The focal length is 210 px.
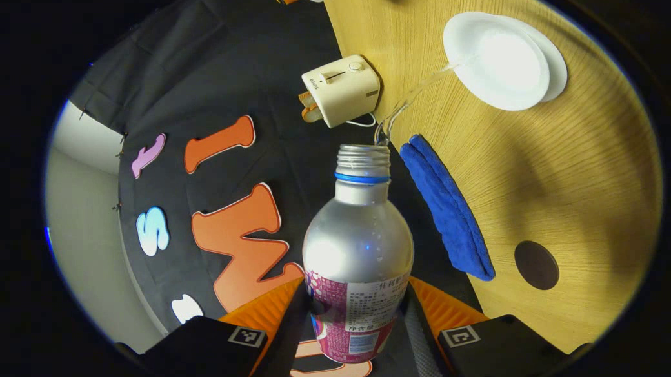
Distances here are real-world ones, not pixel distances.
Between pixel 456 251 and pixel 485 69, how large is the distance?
36.8 centimetres

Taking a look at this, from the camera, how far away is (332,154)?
1.660ft

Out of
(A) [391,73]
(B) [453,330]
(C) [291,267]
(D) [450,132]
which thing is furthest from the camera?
(C) [291,267]

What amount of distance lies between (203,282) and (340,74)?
651mm

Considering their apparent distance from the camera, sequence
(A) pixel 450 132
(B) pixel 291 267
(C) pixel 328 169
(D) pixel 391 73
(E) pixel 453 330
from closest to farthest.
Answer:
1. (E) pixel 453 330
2. (A) pixel 450 132
3. (D) pixel 391 73
4. (B) pixel 291 267
5. (C) pixel 328 169

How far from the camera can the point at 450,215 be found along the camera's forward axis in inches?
13.00

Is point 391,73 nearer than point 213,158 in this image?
Yes

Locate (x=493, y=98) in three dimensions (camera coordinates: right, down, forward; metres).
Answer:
(0.155, -0.107, 0.144)

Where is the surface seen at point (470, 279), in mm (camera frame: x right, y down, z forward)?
(302, 232, 352)

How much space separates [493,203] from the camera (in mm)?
221

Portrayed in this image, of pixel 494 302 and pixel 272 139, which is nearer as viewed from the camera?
pixel 494 302

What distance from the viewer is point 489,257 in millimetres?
270

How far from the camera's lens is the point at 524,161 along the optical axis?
14.3 cm

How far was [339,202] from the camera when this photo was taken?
0.098 metres

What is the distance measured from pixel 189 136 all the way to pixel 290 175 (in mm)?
455

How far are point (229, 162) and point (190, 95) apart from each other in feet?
1.358

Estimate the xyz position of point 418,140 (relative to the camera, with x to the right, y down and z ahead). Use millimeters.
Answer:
(141, -96, 326)

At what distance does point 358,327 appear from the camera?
0.091 meters

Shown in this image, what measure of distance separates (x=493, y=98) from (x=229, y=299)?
63.1 centimetres

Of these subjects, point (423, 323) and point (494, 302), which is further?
point (494, 302)

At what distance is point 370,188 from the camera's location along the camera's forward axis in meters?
0.091

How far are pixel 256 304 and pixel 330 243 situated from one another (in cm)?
6.5

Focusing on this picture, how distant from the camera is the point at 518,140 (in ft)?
0.458
